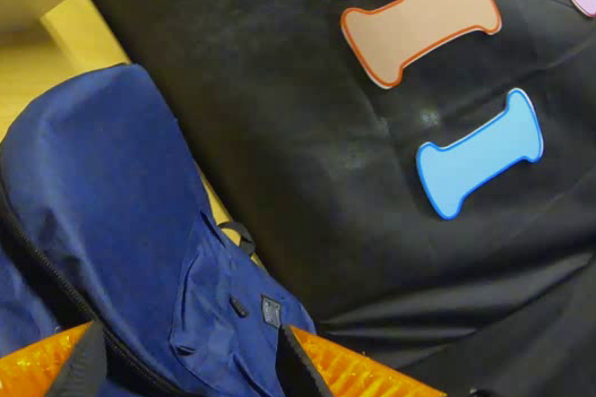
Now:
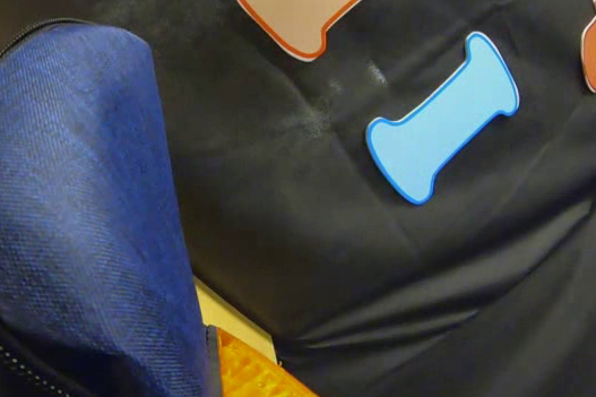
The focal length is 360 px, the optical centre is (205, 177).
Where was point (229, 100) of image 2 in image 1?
[321, 107]
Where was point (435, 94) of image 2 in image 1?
[475, 132]
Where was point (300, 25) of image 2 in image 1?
[385, 60]
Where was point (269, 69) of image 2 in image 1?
[355, 89]
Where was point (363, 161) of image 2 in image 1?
[411, 175]
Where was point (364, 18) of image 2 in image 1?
[433, 63]
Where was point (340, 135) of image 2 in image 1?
[398, 150]
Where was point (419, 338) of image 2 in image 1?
[420, 346]
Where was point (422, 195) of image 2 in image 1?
[450, 212]
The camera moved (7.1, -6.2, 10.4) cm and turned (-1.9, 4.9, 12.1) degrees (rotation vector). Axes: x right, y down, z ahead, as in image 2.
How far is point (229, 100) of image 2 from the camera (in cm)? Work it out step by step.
In image 1: (321, 107)
Lens distortion: too large to triangulate
Estimated depth ≈ 41.2 cm
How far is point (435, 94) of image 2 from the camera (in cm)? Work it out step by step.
In image 1: (475, 132)
Lens distortion: too large to triangulate
Estimated depth ≈ 39.8 cm
